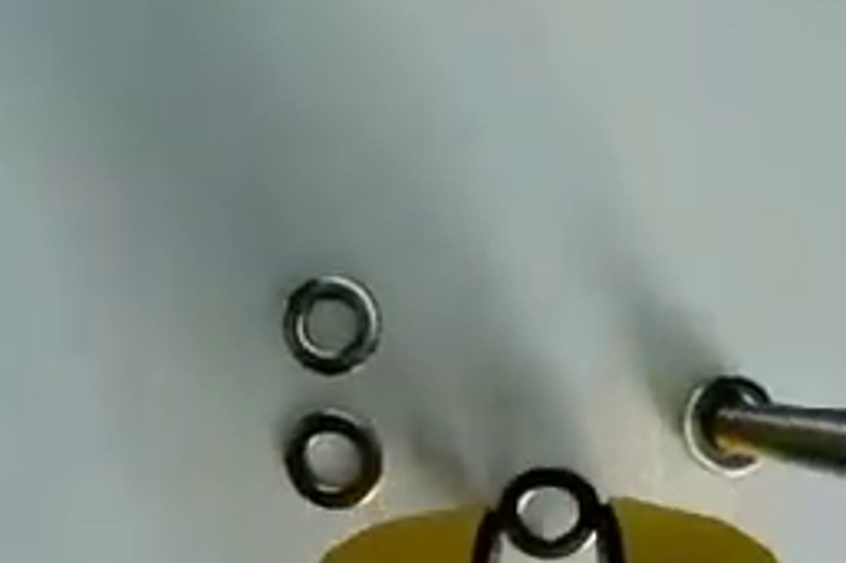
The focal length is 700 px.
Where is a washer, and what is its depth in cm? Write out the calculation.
Pixel: (320, 294)
Edges: (332, 278), (332, 373)
Apparent size = 373 − 278 = 95 px
True size ≈ 1.9 cm
Depth = focal length × true size / apparent size = 700 × 1.9 / 95 = 14.0 cm
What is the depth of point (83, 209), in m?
0.132
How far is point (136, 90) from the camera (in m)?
0.139
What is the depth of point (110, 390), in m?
0.124
